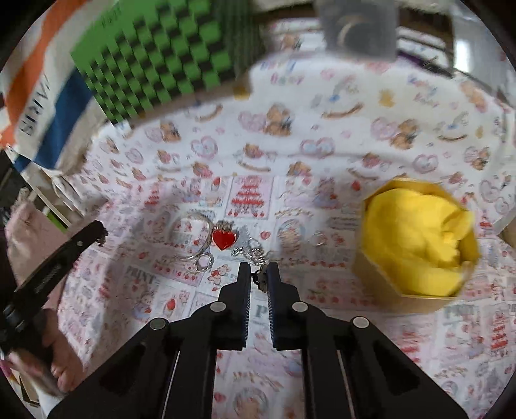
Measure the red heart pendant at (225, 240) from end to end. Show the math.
Actual span ≈ 2.6 cm
Edge pixels: (212, 238), (235, 242)
Apparent span = √((235 − 212)² + (242 − 238)²) = 23 px
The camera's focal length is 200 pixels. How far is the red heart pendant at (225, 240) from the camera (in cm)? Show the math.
Distance = focal length × actual span / apparent span = 200 × 2.6 / 23 = 22.6 cm
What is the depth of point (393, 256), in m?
0.122
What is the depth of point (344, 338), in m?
0.061
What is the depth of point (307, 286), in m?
0.162
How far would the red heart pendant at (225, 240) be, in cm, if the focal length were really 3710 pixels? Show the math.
Distance = focal length × actual span / apparent span = 3710 × 2.6 / 23 = 419.4 cm
